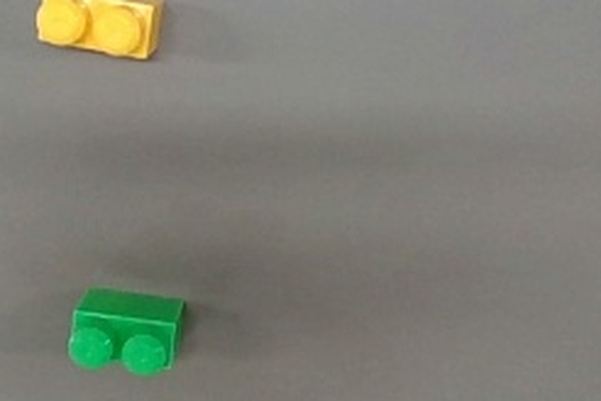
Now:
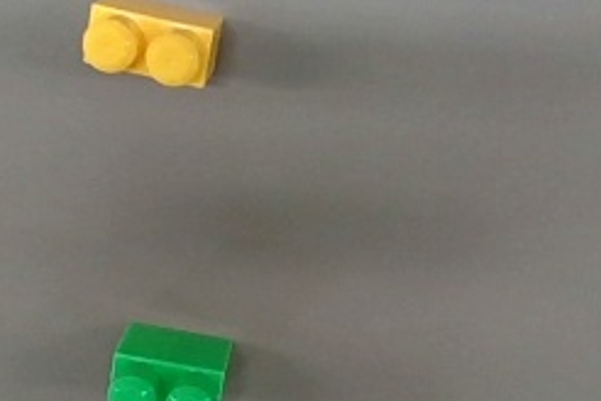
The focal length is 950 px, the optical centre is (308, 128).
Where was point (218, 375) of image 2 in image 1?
[170, 326]
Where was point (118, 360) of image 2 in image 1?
[77, 316]
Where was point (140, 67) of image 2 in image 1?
[88, 40]
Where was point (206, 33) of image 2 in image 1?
[147, 9]
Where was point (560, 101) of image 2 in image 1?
[466, 62]
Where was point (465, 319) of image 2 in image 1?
[394, 268]
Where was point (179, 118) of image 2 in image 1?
[127, 92]
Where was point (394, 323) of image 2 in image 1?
[330, 275]
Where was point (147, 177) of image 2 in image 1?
[100, 147]
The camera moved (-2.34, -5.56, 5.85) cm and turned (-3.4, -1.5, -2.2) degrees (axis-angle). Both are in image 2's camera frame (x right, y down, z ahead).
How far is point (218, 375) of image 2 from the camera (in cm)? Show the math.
Same point in image 1: (170, 326)
Lens distortion: small
Corrected for the turn = (170, 326) rotated by (3.4, 1.5, 2.2) degrees = (190, 262)
Parallax in y = 262 - 375 = -113 px
Pixels from centre = 262 - 128 = 134 px
Depth = (focal length * move down - pixels from centre * move ahead) / parallax = (950 * (-5.56) - 134 * 5.85) / (-113) = (-5282 - 783.9) / (-113) = -6065.9 / (-113) = 53.7 cm
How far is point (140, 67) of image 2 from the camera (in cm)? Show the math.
Same point in image 1: (88, 40)
Lens distortion: small
Corrected for the turn = (88, 40) rotated by (3.4, 1.5, 2.2) degrees = (117, -25)
Parallax in y = -25 - 67 = -92 px
Pixels from centre = -25 - 128 = -153 px
Depth = (focal length * move down - pixels from centre * move ahead) / parallax = (950 * (-5.56) - (-153) * 5.85) / (-92) = (-5282 - (-895.05)) / (-92) = -4386.95 / (-92) = 47.7 cm
